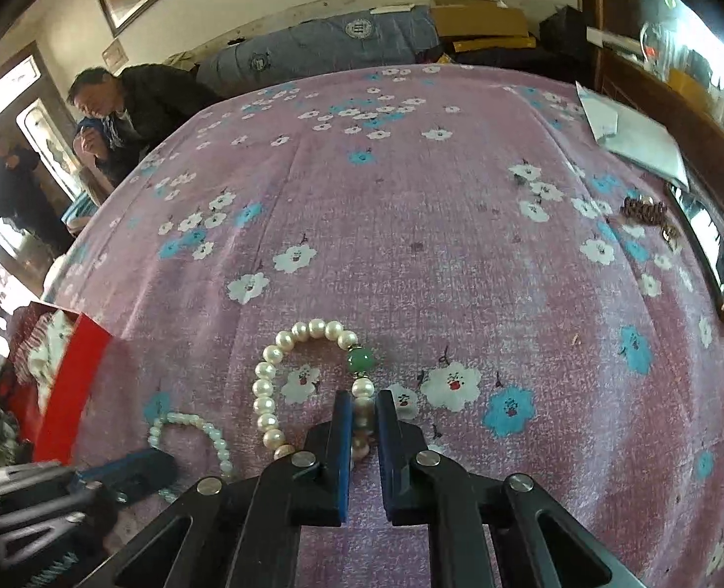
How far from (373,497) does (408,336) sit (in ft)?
0.249

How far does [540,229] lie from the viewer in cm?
16.6

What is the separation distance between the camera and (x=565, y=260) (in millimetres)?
150

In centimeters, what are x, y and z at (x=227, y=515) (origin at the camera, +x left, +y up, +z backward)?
(3.4, -5.5, -5.6)

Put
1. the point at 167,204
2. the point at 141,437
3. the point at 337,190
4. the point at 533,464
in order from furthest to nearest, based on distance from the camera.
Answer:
the point at 167,204 > the point at 337,190 > the point at 141,437 > the point at 533,464

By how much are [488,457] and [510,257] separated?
10.8cm

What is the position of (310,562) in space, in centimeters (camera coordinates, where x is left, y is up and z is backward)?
(2.2, -11.0, -8.8)

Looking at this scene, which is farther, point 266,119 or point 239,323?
point 266,119

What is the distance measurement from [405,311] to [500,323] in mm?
48

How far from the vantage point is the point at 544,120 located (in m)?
0.253

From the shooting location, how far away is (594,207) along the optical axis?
17.1 cm

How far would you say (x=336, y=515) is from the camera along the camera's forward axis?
6.1 cm

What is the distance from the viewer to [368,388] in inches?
4.99

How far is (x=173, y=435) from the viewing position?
0.130 m

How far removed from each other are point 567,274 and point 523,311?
0.041 metres

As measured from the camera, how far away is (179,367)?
15.5 centimetres

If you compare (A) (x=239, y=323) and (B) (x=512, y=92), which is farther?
(B) (x=512, y=92)

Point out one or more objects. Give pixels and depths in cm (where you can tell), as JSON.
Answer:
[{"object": "cloth", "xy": [413, 226], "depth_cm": 18.4}, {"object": "green bead", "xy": [361, 359], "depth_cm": 13.7}, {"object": "pale green-white bead bracelet", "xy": [185, 421]}]
